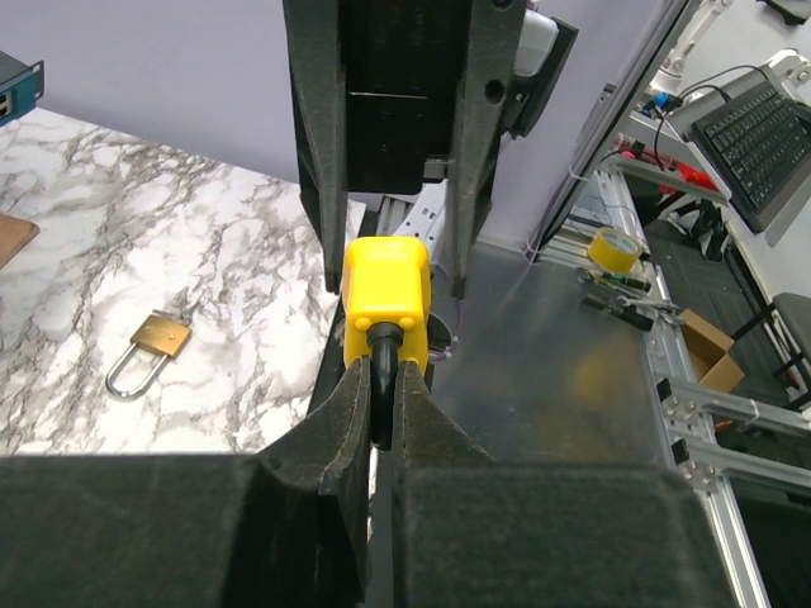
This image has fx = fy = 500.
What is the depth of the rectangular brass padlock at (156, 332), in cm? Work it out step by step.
Actual size: about 5.8 cm
Edges: (142, 325), (182, 345)
Size in the image = sqrt((182 - 142)^2 + (345 - 325)^2) = 45 px
Distance = focal length * actual size / size in the image = 500 * 5.8 / 45 = 64.4 cm
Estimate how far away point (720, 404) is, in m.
0.797
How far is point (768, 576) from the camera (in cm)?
68.6
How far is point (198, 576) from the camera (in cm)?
3.0
